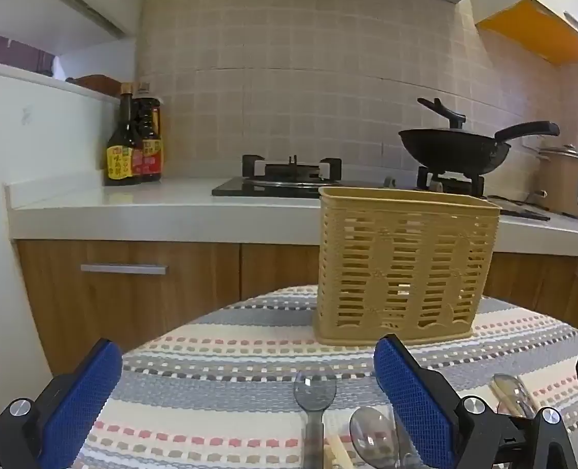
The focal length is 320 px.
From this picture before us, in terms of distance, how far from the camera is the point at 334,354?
0.28 m

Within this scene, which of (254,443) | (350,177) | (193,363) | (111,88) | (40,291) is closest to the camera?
(254,443)

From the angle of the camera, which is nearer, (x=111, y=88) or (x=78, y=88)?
(x=78, y=88)

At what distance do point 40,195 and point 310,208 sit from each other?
48.9 cm

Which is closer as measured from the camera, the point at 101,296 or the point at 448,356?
the point at 448,356

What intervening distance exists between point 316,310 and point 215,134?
2.449 feet

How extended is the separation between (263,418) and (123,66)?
1056 mm

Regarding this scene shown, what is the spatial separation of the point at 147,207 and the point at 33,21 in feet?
2.46

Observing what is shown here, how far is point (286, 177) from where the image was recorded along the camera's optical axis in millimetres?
673

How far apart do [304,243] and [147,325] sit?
0.910 ft

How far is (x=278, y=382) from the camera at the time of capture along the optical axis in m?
0.24

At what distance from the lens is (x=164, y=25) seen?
831 millimetres

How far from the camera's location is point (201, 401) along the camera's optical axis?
0.706 feet

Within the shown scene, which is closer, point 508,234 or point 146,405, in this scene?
point 146,405

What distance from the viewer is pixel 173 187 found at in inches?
24.88

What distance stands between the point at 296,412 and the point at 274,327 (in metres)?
0.12

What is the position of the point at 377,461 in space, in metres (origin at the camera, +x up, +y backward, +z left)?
(-0.145, -0.162, -0.064)

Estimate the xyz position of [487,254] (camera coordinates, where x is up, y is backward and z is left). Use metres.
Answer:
(-0.017, -0.278, -0.206)

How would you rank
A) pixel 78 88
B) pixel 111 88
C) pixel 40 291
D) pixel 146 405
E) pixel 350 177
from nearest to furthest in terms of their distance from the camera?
pixel 146 405, pixel 40 291, pixel 78 88, pixel 111 88, pixel 350 177

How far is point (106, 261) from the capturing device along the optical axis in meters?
0.41

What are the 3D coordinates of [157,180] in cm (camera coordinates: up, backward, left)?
(15.7, -83.6, 36.8)

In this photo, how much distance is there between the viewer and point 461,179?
2.483 feet

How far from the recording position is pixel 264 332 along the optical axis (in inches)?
12.50
